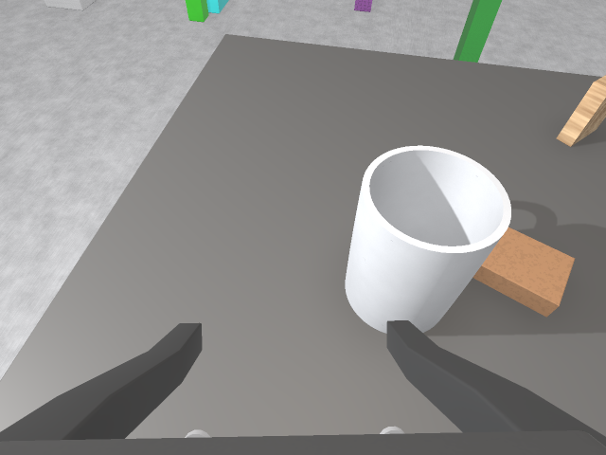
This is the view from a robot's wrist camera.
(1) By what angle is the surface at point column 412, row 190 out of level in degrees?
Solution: 89
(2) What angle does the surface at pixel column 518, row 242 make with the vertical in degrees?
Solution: 90
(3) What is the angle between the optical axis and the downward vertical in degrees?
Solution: 39
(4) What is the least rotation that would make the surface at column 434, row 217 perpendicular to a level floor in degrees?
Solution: 1
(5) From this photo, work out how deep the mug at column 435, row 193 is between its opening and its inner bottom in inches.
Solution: 4.6
